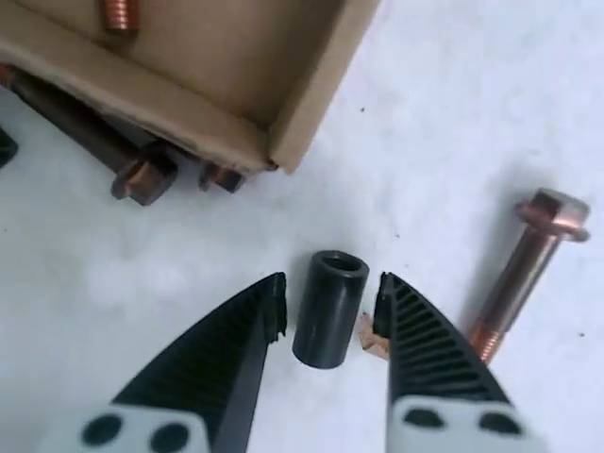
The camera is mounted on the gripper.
Q: I want to know how far the cardboard box is from the camera.
A: Approx. 96 mm
Q: Work out how long the sleeve is.
A: Approx. 40 mm
Q: check: width of the sleeve < 40 mm? (Y/N)
A: Y
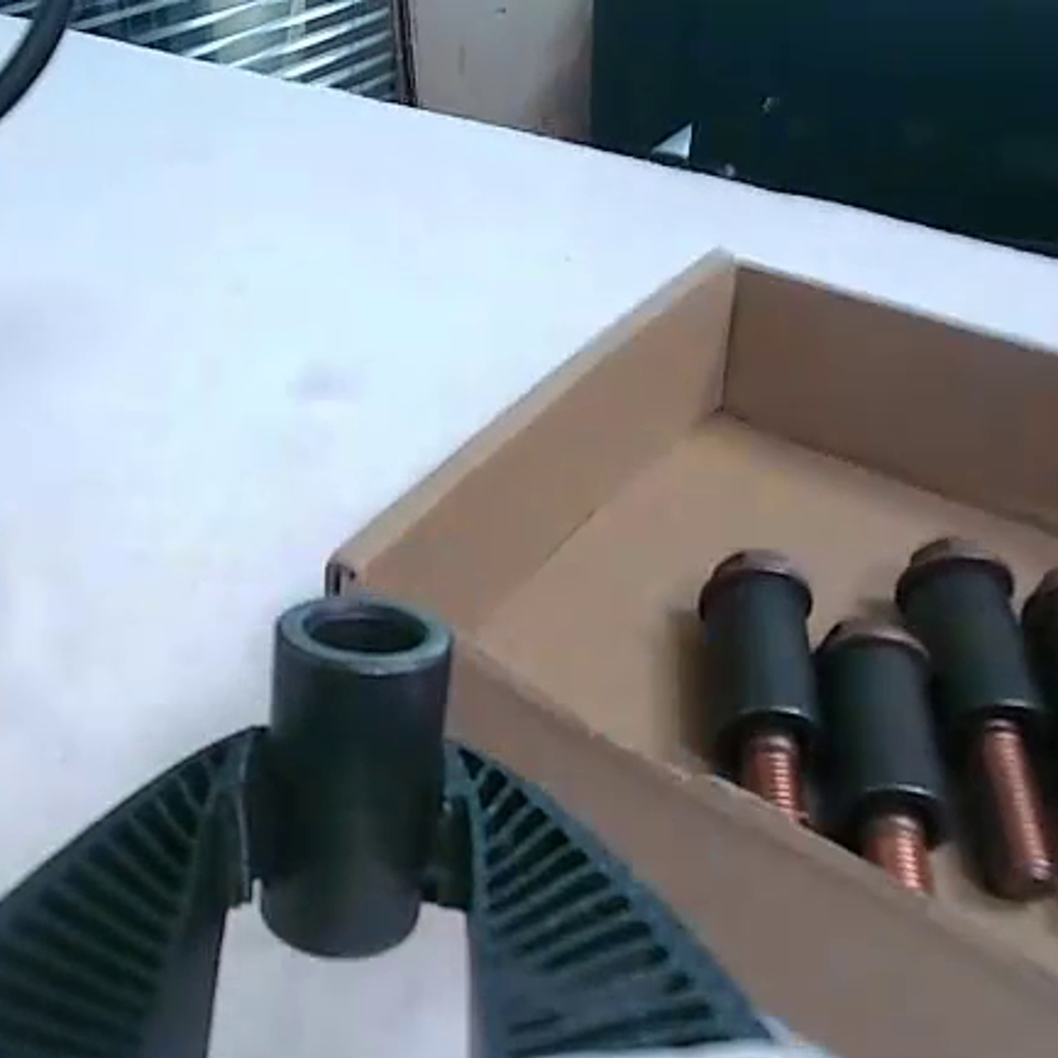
Q: I want to know how far the black sleeve is from the camera.
A: Approx. 117 mm
Q: Work out how long the black sleeve is.
A: Approx. 41 mm
Q: check: width of the black sleeve < 10 mm? (Y/N)
A: N
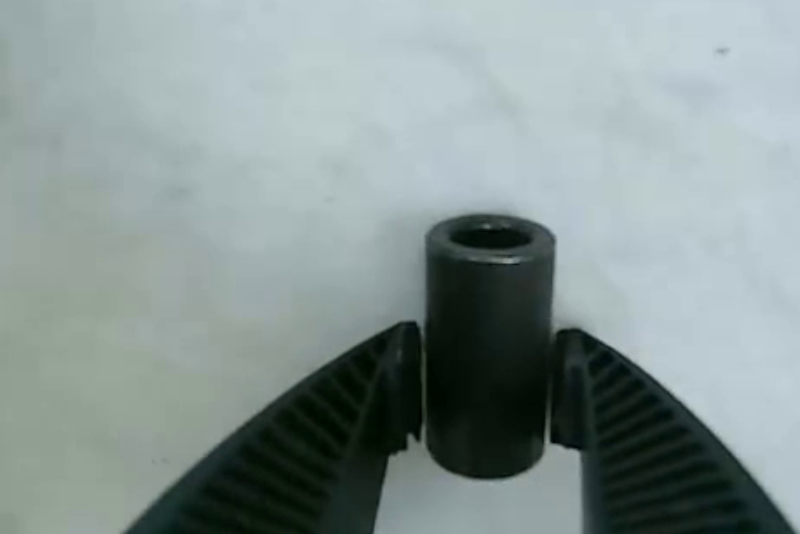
Q: I want to know how far the sleeve is from the camera.
A: Approx. 118 mm
